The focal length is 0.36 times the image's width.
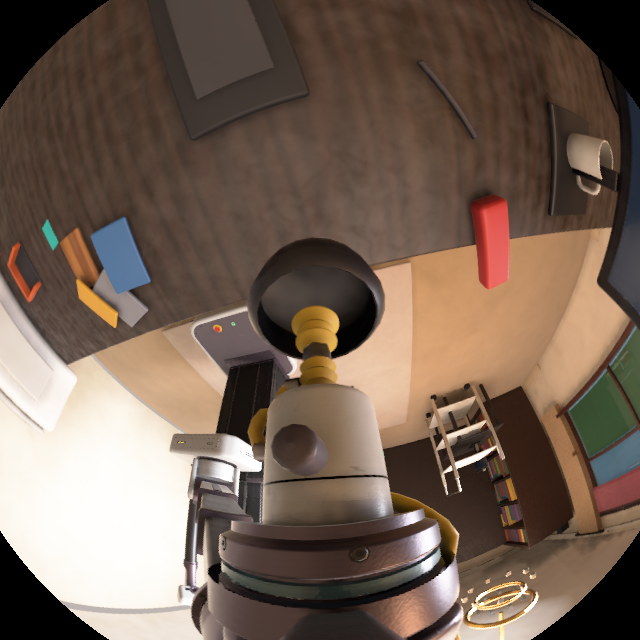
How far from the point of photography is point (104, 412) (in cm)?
154.9

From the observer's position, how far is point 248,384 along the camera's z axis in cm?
114.5

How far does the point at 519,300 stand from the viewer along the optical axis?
139.7 centimetres

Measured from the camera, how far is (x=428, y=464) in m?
2.819

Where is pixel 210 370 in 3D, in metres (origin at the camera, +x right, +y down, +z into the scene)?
(-0.874, 0.403, 1.674)

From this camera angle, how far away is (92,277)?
11.92 inches

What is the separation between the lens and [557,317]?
157.7 centimetres

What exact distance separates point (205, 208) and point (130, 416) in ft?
9.530

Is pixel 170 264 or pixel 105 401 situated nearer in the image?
pixel 170 264

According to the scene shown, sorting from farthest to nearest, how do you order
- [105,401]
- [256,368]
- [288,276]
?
[105,401] → [256,368] → [288,276]

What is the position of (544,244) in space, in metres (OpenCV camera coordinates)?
(1.658, -0.558, 1.062)

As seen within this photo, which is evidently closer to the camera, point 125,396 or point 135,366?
point 135,366

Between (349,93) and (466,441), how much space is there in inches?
106.32

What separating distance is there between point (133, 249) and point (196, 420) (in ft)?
8.943

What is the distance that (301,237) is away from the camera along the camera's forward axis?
318 millimetres

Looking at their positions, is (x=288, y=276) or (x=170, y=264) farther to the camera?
(x=170, y=264)

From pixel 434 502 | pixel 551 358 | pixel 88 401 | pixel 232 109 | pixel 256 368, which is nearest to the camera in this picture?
pixel 232 109

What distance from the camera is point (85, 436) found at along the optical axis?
1.201m

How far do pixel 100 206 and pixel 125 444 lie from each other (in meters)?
2.794

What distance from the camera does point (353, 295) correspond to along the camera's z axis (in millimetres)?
140

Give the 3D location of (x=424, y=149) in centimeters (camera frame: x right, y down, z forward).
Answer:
(14.3, -23.4, 23.3)

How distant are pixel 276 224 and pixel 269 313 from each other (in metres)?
0.206

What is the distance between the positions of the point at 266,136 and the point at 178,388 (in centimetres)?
229.5
